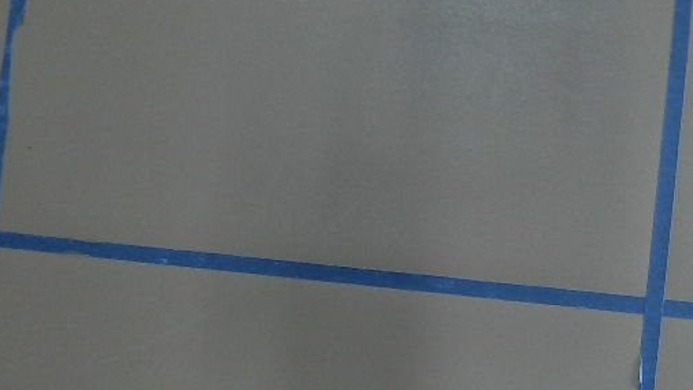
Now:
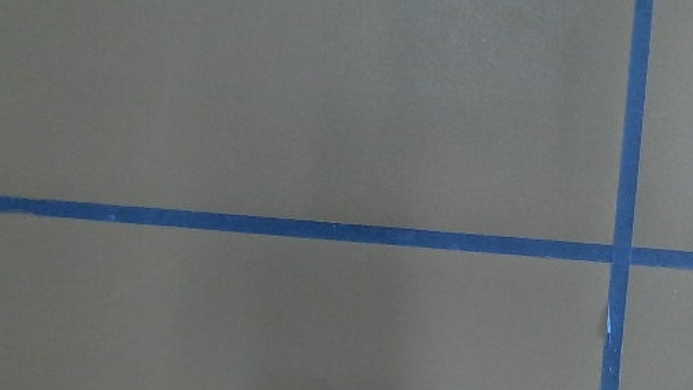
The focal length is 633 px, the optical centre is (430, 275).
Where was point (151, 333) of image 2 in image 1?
[198, 372]
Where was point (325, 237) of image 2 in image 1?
[367, 283]
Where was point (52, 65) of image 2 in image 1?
[112, 114]
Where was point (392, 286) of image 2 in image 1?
[430, 332]
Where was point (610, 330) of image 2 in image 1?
[642, 379]
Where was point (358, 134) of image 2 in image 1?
[400, 186]
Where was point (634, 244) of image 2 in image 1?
[666, 297]
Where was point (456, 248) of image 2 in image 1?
[493, 297]
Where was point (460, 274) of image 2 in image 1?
[497, 322]
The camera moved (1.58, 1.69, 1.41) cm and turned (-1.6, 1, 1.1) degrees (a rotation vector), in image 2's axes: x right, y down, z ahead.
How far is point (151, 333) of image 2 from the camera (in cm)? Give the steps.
Match in image 1: (198, 372)
Lens distortion: small
Corrected for the turn = (198, 372) rotated by (1.6, -1, -1.1) degrees = (188, 359)
Shift in x = 188 - 151 = 37 px
Pixels from centre = 188 - 430 = -242 px
Depth = (focal length * move right - pixels from centre * move ahead) / shift = (633 * 1.58 - (-242) * 1.41) / 37 = (1000.14 - (-341.22)) / 37 = 1341.36 / 37 = 36.3 cm
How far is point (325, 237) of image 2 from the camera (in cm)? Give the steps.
Match in image 1: (367, 283)
Lens distortion: small
Corrected for the turn = (367, 283) rotated by (1.6, -1, -1.1) degrees = (356, 267)
Shift in x = 356 - 325 = 31 px
Pixels from centre = 356 - 430 = -74 px
Depth = (focal length * move right - pixels from centre * move ahead) / shift = (633 * 1.58 - (-74) * 1.41) / 31 = (1000.14 - (-104.34)) / 31 = 1104.48 / 31 = 35.6 cm
